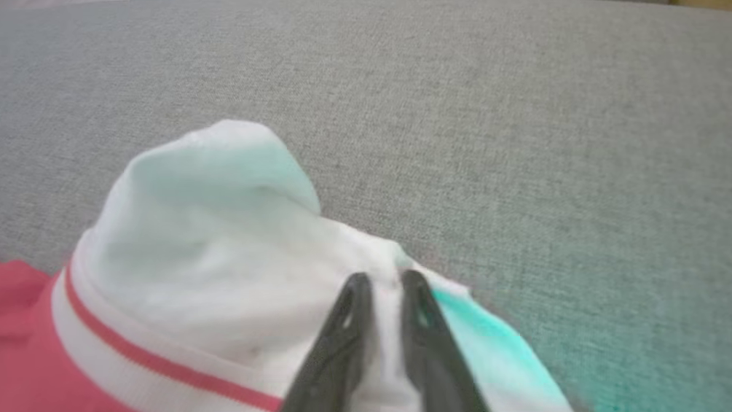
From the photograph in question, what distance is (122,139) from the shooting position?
0.166 meters

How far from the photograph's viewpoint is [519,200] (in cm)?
11.0

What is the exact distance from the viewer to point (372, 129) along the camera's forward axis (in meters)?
0.140

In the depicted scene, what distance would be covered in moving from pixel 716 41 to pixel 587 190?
10.4 centimetres

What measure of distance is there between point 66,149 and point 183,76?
0.063m

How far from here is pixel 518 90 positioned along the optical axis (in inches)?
5.52

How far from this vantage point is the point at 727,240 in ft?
0.303

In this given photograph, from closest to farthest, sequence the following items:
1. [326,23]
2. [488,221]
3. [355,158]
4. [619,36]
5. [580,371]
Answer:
[580,371], [488,221], [355,158], [619,36], [326,23]

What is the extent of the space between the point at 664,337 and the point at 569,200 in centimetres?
4.5

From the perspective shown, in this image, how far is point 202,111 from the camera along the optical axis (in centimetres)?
16.6

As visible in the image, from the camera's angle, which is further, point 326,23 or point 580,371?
point 326,23

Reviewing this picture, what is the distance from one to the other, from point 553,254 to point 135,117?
18.4 centimetres

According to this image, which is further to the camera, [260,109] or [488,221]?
[260,109]

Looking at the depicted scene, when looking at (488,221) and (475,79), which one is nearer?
(488,221)

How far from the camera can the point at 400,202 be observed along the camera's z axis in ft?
0.384

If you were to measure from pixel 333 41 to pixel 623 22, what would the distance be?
5.08 inches

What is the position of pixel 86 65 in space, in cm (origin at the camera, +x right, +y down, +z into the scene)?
(-16.1, -8.0, 21.9)

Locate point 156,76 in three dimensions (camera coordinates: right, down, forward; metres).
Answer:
(-0.106, -0.064, 0.193)

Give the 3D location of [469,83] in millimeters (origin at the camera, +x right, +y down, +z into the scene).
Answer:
(41, -48, 147)

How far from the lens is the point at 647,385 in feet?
0.249

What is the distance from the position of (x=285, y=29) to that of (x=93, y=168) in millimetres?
113

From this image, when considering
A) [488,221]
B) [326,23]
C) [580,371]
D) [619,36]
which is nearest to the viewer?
[580,371]

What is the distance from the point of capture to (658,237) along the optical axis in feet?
0.314
